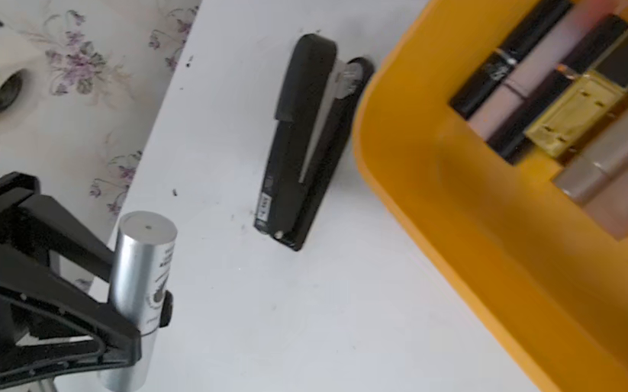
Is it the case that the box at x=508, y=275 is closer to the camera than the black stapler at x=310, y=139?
yep
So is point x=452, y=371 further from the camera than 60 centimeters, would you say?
nope
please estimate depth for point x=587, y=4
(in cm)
30 centimeters
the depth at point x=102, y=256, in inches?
8 inches
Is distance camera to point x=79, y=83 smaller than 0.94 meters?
yep
